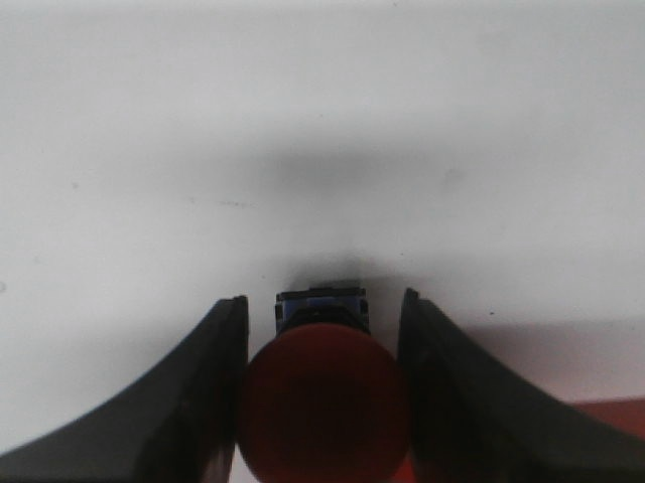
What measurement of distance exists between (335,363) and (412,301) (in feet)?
0.093

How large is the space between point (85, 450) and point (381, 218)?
0.136m

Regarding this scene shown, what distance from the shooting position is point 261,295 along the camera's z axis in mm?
180

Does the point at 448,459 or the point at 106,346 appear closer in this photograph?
the point at 448,459

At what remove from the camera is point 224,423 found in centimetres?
9.6

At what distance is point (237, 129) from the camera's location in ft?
0.594

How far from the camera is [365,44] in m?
0.185

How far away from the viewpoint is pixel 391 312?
0.184 meters

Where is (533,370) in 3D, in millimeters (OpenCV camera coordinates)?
(78, 56, 185)

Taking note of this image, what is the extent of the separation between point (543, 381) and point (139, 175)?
0.166 meters

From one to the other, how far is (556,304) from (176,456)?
0.526 feet

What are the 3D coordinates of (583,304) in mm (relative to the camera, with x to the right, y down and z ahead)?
(98, 32, 188)

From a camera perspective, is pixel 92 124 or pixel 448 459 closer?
pixel 448 459

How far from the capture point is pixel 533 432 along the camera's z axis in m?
0.065

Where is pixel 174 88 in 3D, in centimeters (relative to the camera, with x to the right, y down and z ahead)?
(-5.4, -4.8, 18.0)

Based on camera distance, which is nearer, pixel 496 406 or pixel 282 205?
pixel 496 406

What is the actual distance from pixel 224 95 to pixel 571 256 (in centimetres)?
14.4

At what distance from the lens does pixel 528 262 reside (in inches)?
7.39

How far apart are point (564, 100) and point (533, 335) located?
0.090 meters

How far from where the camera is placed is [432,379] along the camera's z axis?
0.308 feet

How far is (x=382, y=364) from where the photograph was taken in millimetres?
101
